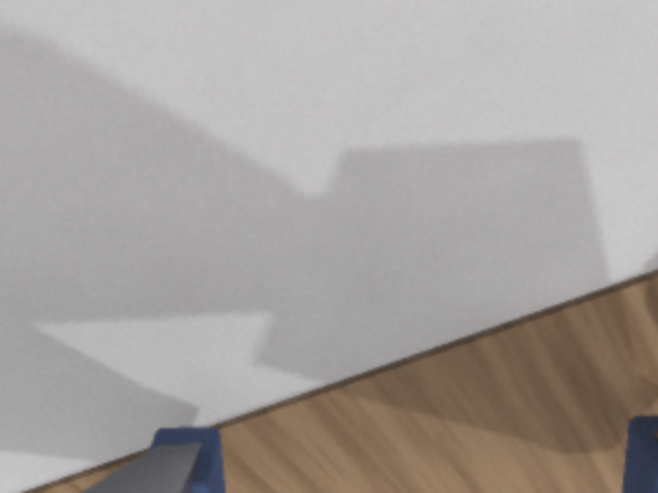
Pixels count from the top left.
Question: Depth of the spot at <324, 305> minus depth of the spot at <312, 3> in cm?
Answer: 3.4 cm more distance.

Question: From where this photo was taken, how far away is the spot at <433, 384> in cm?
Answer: The depth is 15.9 cm.

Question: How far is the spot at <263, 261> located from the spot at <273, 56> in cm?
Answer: ~3.3 cm

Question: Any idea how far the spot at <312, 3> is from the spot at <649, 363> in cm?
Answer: ~8.2 cm

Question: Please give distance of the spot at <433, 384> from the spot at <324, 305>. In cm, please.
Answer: About 2.5 cm.

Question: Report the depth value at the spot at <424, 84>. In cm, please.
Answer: 12.1 cm from the camera.

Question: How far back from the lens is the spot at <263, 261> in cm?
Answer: 14.1 cm, roughly.

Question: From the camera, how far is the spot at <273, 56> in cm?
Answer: I'd estimate 11.8 cm.

